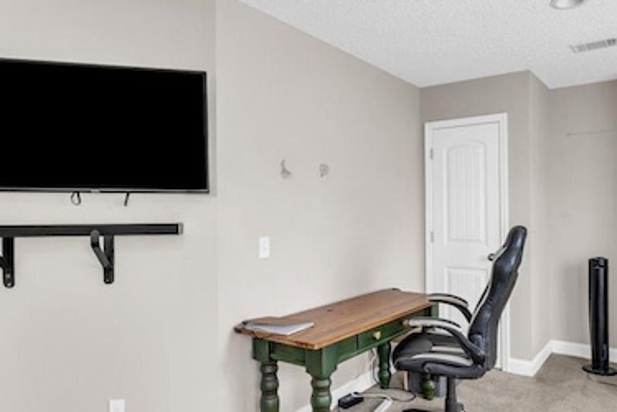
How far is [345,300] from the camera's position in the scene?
332 cm

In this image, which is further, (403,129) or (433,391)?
(403,129)

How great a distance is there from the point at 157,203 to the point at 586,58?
310 cm

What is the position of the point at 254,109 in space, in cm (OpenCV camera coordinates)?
(-28, -53, 273)

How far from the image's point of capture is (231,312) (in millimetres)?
2579

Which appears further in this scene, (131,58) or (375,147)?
(375,147)

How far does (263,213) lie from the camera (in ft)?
9.11

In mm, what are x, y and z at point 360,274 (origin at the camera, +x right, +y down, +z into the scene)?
(402, 511, 3530)

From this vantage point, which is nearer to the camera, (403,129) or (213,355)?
(213,355)

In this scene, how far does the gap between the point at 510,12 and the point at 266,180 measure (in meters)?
1.69

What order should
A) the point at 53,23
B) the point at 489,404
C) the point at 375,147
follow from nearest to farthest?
1. the point at 53,23
2. the point at 489,404
3. the point at 375,147

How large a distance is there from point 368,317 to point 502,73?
2364mm

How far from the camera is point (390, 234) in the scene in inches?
153

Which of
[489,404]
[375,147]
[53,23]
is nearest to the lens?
[53,23]

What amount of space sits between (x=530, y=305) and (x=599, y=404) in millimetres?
870

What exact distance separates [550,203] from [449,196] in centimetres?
99

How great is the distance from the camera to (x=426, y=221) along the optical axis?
166 inches

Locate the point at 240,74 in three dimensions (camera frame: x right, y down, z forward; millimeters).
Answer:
(-347, -700, 2643)

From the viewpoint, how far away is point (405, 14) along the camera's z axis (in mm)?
2708

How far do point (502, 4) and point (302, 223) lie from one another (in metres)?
1.72

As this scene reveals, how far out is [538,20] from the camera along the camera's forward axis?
8.81ft

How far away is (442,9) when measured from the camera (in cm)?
261

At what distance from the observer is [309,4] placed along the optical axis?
104 inches
